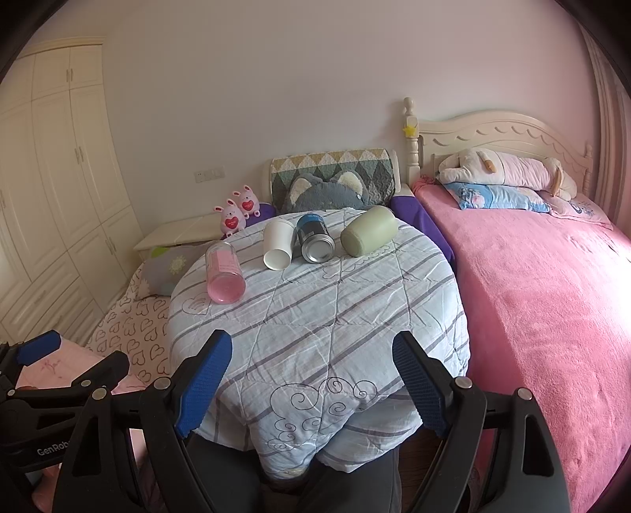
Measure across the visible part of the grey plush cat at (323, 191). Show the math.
True span ≈ 38.9 cm
Edge pixels: (288, 193), (366, 189)
Span in pixels = √((366 − 288)² + (193 − 189)²) = 78 px
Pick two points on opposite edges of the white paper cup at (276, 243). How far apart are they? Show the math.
True span ≈ 5.8 cm
Edge pixels: (263, 243), (293, 245)
Span in pixels = √((293 − 263)² + (245 − 243)²) = 30 px
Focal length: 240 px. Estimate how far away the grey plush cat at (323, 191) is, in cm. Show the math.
Depth = focal length × true span ÷ span in pixels = 240 × 38.9 ÷ 78 = 119.7 cm
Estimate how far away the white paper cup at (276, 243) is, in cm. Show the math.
Depth = focal length × true span ÷ span in pixels = 240 × 5.8 ÷ 30 = 46.4 cm
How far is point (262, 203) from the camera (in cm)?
127.1
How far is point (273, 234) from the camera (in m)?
0.47
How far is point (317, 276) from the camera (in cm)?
43.4
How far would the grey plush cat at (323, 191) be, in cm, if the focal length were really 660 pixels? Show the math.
Depth = focal length × true span ÷ span in pixels = 660 × 38.9 ÷ 78 = 329.2 cm
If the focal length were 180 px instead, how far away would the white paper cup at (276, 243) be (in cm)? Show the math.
Depth = focal length × true span ÷ span in pixels = 180 × 5.8 ÷ 30 = 34.8 cm
